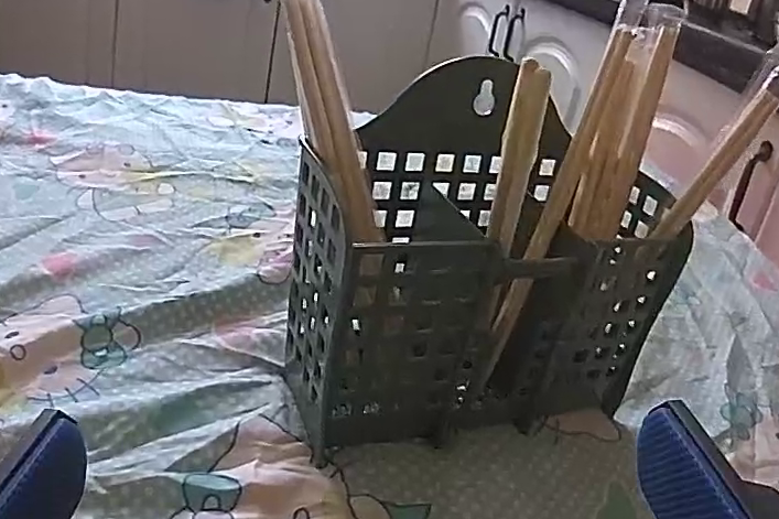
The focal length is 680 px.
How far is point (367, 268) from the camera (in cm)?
24.9
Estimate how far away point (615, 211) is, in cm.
32.9
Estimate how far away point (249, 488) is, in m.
0.26
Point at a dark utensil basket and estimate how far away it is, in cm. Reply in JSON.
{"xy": [386, 325], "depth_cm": 26.5}
